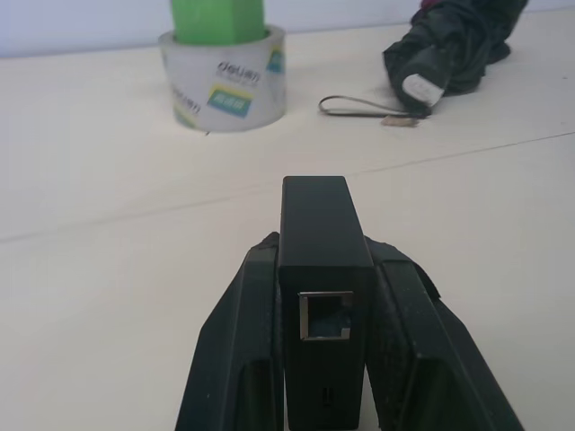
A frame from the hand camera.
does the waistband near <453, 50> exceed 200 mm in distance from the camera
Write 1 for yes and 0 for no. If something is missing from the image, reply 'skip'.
skip

Any umbrella in view? Write 1 for yes and 0 for no.
1

Where in the image do you see a tape roll, and how far from the camera (in millimeters)? If something is missing from the image, reply 'skip'.
<225, 81>, 242 mm

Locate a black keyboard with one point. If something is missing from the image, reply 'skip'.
skip

